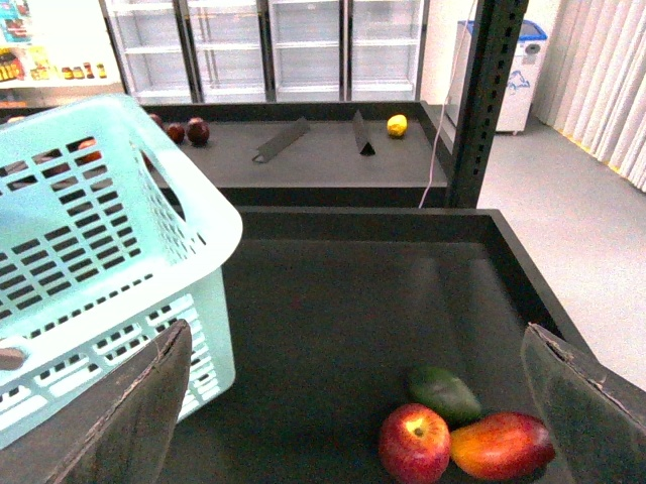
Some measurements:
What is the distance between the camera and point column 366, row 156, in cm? About 122.0 centimetres
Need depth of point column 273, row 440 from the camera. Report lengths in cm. About 49.2 centimetres
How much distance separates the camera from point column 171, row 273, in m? About 0.217 metres
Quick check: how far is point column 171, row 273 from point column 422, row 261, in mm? About 646 millimetres
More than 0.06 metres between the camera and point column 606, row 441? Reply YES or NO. YES
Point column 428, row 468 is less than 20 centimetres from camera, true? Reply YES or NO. NO
